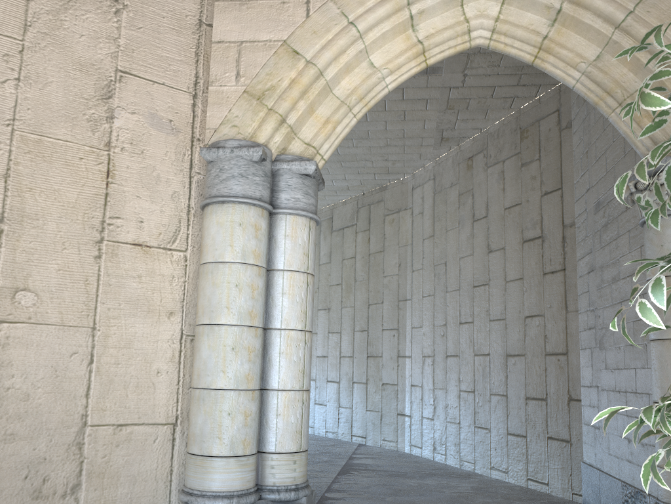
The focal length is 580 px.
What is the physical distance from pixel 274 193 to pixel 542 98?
11.9 feet

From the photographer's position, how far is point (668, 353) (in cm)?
212

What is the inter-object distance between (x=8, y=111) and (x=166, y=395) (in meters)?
1.16

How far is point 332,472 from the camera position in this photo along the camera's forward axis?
5.23 metres

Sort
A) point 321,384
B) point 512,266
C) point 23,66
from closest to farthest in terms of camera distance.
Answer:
point 23,66, point 512,266, point 321,384

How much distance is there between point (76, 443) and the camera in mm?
2042

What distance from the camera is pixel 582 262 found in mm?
4388

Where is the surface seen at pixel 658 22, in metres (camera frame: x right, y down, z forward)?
(1.21, -0.96, 2.17)

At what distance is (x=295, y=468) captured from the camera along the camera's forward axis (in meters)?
2.20

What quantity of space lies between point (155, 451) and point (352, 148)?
4806mm

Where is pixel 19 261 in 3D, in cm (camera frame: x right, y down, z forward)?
(-109, -6, 200)

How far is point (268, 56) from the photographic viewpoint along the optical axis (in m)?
2.33

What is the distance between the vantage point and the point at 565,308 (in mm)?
4597

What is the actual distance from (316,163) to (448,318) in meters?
4.10

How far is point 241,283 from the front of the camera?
7.05 feet

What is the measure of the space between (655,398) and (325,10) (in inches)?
77.5

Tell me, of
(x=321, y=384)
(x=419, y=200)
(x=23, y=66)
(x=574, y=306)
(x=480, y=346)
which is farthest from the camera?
(x=321, y=384)

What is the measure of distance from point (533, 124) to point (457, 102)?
27.5 inches

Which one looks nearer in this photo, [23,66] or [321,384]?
[23,66]

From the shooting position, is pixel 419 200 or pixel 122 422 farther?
pixel 419 200

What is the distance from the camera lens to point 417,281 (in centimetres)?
685

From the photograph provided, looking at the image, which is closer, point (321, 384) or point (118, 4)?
point (118, 4)

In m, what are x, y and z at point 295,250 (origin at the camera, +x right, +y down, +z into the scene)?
(-0.16, -0.11, 2.31)
